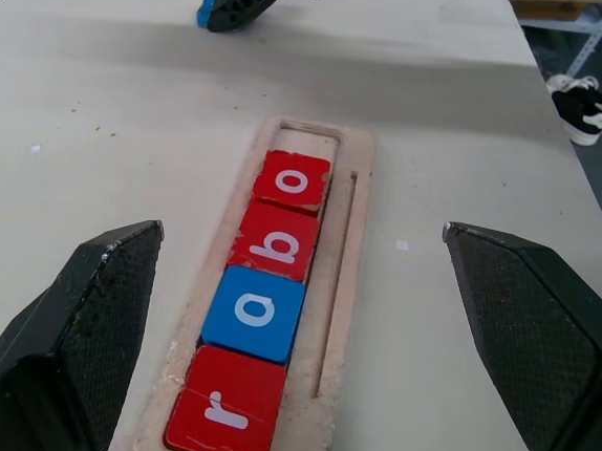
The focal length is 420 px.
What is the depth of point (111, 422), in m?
0.07
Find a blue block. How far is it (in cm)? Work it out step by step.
Position in the image: (256, 308)
Opposite edges: (213, 301), (296, 324)
Span in pixels = √((296 − 213)² + (324 − 301)²) = 86 px
Actual span ≈ 3.2 cm
Distance = focal length × actual span ÷ span in pixels = 420 × 3.2 ÷ 86 = 15.6 cm
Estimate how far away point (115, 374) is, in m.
0.07
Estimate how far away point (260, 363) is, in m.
0.14
